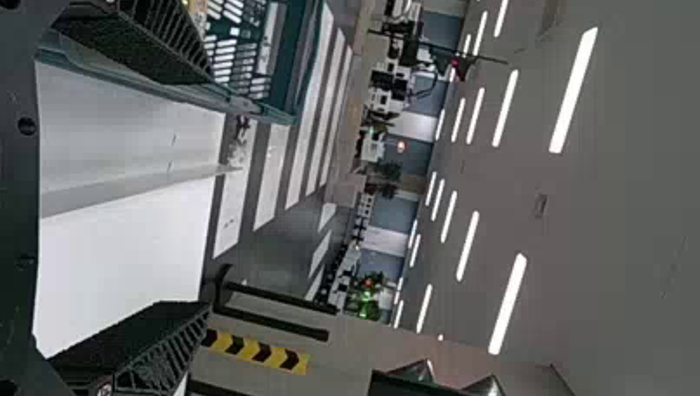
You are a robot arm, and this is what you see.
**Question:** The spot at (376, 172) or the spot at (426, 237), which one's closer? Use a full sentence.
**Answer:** Between the spot at (426, 237) and the spot at (376, 172), the one closer to the camera is the spot at (426, 237).

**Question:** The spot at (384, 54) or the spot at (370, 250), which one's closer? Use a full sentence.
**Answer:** Between the spot at (370, 250) and the spot at (384, 54), the one closer to the camera is the spot at (384, 54).

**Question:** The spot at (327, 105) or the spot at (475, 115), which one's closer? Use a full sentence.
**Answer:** Between the spot at (475, 115) and the spot at (327, 105), the one closer to the camera is the spot at (327, 105).

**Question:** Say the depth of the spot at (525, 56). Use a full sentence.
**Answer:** The z-distance from the camera to the spot at (525, 56) is 5.73 m.

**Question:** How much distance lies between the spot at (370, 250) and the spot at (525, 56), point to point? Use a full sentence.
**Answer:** The spot at (370, 250) and the spot at (525, 56) are 10.16 m apart.

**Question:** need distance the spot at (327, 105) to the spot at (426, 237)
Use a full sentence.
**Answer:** The distance of the spot at (327, 105) from the spot at (426, 237) is about 6.89 m.

